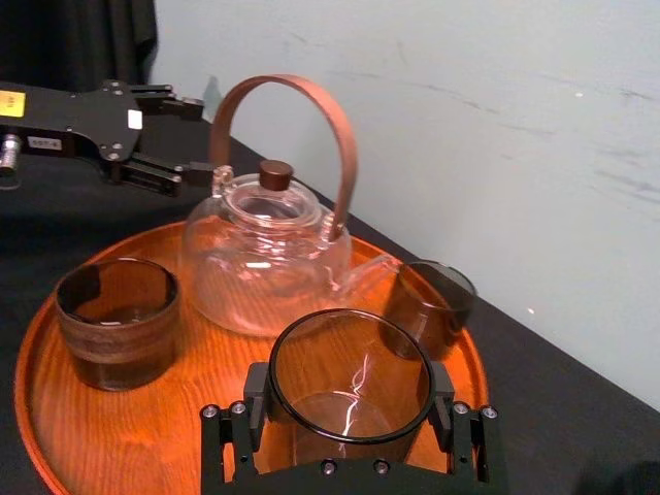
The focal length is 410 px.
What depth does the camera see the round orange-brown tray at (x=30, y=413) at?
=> 9.0 inches
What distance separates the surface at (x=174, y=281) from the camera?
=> 10.6 inches
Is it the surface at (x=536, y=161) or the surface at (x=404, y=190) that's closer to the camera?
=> The surface at (x=536, y=161)
